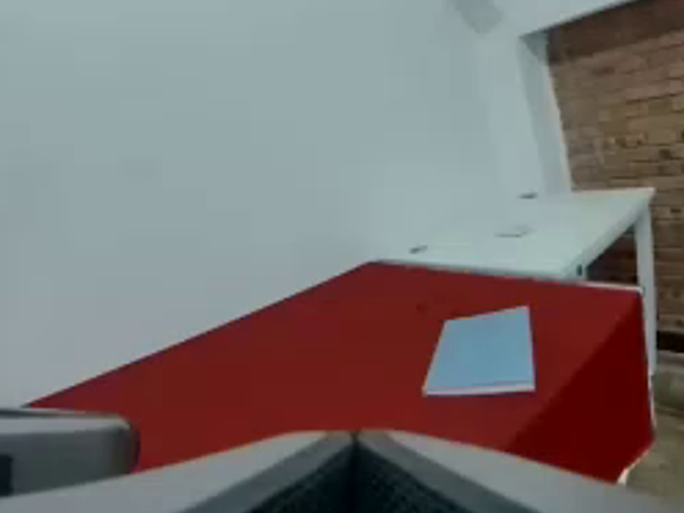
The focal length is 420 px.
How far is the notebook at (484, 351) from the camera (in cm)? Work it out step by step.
Physical span ≈ 15.2 cm
Edge pixels: (434, 355), (533, 349)
Span in the image = √((533 - 434)² + (355 - 349)²) = 99 px
Depth = focal length · physical span / span in the image = 420 · 15.2 / 99 = 64.5 cm
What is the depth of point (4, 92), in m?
0.758
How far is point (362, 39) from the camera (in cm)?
131.6
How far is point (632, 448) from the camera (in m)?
0.641
